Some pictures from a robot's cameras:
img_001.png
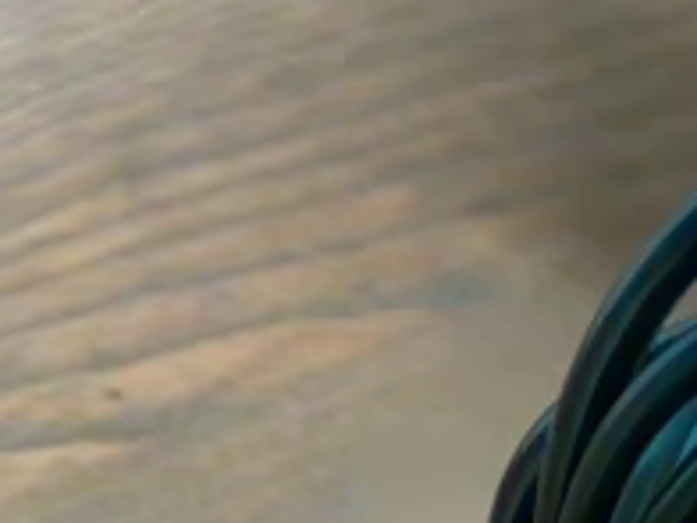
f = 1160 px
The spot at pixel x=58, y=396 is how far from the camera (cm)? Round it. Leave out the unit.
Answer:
33
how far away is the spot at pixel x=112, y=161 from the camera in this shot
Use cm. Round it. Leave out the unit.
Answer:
33
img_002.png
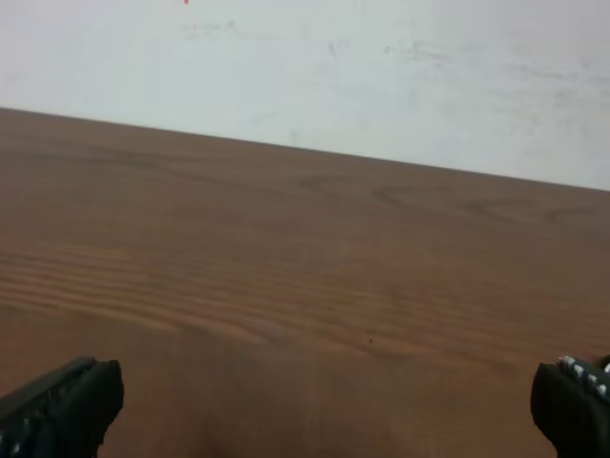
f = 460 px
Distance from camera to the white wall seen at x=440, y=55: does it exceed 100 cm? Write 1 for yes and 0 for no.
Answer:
0
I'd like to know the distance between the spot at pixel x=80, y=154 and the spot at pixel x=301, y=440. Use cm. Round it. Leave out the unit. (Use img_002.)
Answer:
42
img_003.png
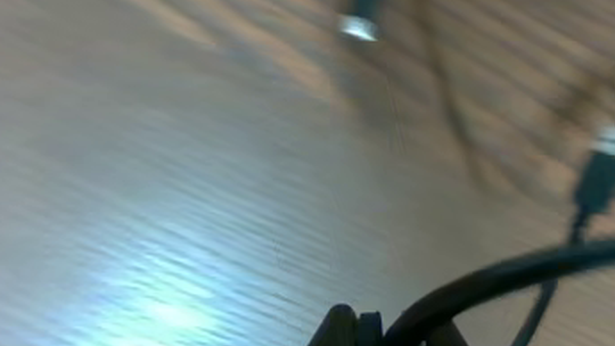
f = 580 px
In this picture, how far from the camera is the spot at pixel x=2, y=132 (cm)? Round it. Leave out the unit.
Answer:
24
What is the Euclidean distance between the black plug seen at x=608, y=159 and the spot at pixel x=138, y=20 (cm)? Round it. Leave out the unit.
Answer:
20
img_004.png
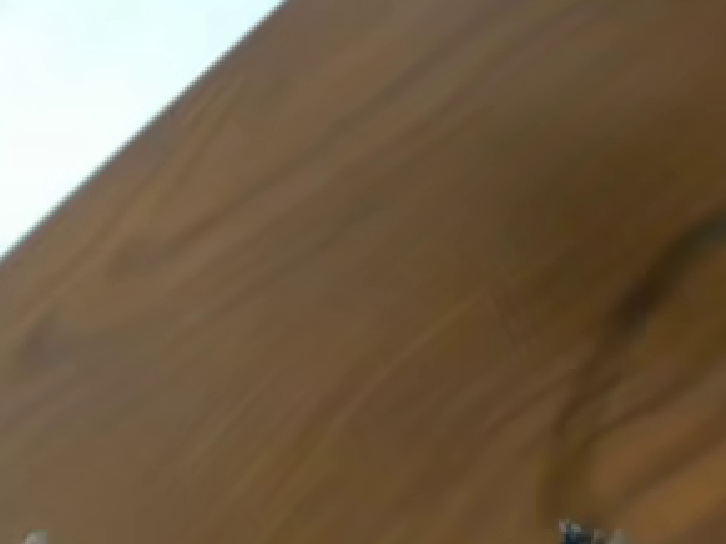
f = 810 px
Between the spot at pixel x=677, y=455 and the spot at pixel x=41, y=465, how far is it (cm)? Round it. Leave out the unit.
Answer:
31
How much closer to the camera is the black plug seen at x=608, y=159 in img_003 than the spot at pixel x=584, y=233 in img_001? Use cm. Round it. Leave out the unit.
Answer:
5
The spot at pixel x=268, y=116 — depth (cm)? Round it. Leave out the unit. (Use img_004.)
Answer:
45
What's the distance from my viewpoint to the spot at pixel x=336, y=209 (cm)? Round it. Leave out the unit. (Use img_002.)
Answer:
48
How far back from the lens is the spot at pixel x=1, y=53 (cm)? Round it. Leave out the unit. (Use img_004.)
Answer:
42
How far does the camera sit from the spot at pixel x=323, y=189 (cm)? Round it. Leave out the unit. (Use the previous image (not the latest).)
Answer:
24
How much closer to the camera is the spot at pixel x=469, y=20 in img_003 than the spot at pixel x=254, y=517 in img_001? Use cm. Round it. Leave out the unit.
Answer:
7
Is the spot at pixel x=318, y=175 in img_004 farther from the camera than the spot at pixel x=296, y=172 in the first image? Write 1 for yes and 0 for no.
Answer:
1
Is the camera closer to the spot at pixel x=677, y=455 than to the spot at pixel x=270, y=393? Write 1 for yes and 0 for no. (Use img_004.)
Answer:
1
